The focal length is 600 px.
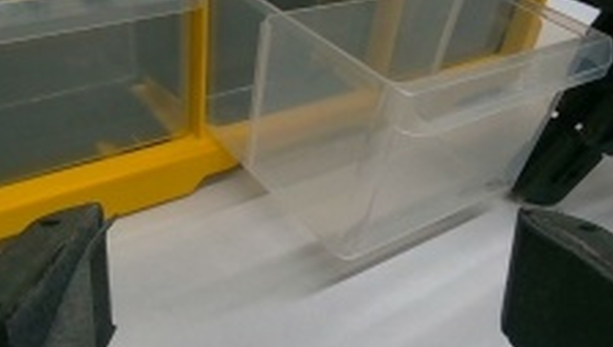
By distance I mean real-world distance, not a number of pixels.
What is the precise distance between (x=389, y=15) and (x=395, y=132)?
0.096 m

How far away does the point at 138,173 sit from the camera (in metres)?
0.264

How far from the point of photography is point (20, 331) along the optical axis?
2.54 inches

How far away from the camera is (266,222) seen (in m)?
0.285

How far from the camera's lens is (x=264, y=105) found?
24.6cm

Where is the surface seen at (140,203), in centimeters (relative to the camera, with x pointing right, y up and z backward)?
(-7.8, -1.4, -27.3)

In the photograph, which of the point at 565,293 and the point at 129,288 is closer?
the point at 565,293

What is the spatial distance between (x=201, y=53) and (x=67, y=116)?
0.211ft

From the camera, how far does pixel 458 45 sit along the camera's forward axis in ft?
1.005

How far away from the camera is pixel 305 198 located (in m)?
0.244

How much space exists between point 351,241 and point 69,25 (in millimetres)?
132

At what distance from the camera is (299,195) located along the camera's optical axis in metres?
0.247

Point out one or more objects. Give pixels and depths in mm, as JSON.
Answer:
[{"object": "drawer", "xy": [409, 110], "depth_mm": 187}]

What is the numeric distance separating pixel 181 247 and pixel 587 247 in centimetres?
19.9

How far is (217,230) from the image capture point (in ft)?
0.901

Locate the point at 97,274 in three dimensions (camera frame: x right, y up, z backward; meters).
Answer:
(-0.033, -0.016, -0.090)

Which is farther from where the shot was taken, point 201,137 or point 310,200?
point 201,137
